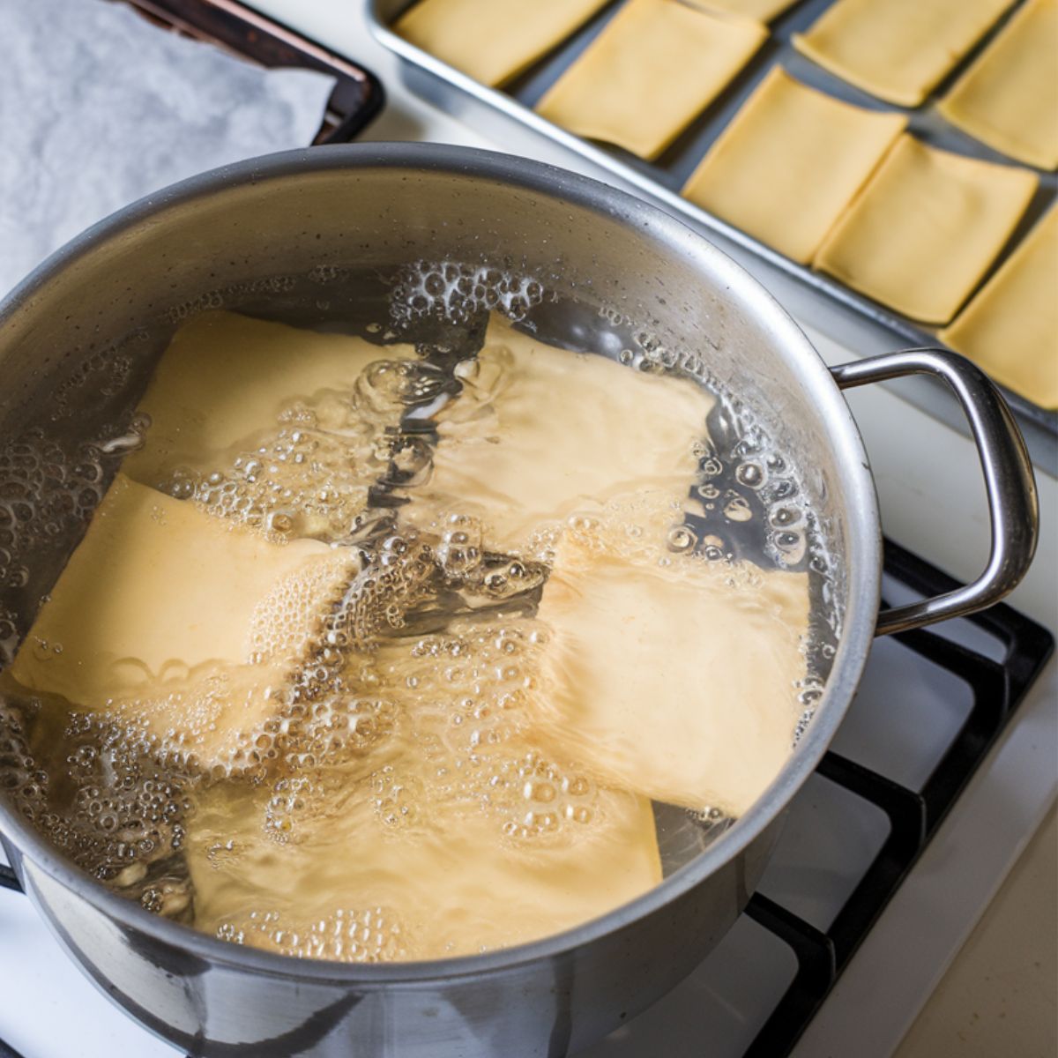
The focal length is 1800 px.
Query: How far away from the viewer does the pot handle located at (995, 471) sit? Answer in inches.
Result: Approximately 20.0in
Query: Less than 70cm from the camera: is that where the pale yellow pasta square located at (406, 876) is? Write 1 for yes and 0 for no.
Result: 1
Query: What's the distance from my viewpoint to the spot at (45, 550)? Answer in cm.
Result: Approximately 59.9cm
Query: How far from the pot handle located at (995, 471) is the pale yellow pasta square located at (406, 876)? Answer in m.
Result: Approximately 0.209m
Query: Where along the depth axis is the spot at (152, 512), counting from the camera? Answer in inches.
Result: Approximately 23.3in
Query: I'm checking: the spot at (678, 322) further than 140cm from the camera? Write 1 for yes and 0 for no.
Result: 0
